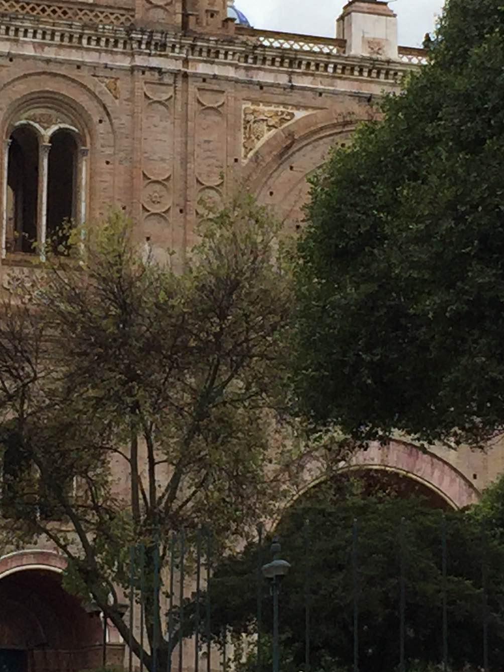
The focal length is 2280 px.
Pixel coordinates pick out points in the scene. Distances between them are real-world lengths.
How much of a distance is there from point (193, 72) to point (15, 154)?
5027 mm

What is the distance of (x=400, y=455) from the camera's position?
58.9 meters

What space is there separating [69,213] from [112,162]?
6.15 ft

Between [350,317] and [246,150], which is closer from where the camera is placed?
[350,317]

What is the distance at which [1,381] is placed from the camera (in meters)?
41.2

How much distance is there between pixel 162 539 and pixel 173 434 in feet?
6.90

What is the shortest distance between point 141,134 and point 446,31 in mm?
28423

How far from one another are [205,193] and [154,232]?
6.19ft

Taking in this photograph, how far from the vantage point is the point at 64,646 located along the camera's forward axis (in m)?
57.4

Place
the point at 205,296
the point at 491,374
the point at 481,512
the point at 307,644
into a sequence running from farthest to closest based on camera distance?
the point at 481,512
the point at 205,296
the point at 307,644
the point at 491,374

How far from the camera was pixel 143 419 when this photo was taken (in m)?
40.4

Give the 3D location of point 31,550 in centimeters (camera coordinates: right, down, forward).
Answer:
(-524, 509, 5416)

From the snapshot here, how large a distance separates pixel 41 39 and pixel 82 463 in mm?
18264

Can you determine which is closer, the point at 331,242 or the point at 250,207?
the point at 331,242

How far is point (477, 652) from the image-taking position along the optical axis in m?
48.1

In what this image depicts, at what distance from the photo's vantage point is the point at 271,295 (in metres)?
40.9

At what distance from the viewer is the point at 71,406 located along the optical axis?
40.4 m

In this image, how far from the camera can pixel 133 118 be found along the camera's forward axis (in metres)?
56.7

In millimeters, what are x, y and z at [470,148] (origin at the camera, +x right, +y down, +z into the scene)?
(2561, -2200, 26882)

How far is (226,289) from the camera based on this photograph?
40.6 m

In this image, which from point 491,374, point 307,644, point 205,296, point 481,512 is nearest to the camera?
point 491,374

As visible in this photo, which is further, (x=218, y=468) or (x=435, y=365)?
(x=218, y=468)

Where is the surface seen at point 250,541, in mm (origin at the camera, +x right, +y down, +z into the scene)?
(-37, 3893, 43239)
